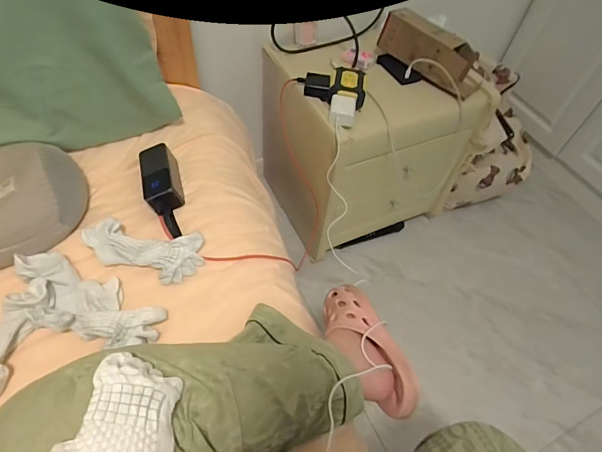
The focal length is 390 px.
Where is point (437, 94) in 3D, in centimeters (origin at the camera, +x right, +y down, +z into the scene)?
(33.2, -32.1, 94.9)

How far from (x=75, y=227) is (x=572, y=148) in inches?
61.17

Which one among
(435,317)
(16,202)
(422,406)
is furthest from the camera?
(435,317)

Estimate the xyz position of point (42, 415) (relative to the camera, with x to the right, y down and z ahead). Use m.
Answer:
(-0.224, 0.164, 0.337)

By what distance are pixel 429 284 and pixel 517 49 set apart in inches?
39.21

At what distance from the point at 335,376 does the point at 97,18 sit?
0.64 meters

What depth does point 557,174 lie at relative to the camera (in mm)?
1437

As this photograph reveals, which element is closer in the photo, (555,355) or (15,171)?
(15,171)

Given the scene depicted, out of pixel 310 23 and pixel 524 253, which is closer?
pixel 310 23

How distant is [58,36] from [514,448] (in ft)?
2.98

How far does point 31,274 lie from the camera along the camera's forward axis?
0.56 m

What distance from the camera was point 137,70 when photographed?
0.67 metres

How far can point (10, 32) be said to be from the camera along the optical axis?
22.92 inches

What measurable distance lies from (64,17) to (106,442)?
602 mm

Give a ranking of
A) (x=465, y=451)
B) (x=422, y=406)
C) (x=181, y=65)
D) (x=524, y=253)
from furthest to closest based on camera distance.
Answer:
1. (x=524, y=253)
2. (x=422, y=406)
3. (x=181, y=65)
4. (x=465, y=451)

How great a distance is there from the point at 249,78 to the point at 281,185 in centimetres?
33.4

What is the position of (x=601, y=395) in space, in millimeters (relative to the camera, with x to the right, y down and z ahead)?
(829, 467, 1075)

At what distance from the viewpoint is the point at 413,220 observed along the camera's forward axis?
1.33 meters

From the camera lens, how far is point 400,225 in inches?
52.14

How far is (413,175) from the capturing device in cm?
106.4

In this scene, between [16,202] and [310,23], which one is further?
[310,23]

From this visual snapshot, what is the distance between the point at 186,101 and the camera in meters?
0.85

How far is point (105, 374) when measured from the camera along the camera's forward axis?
1.144 feet
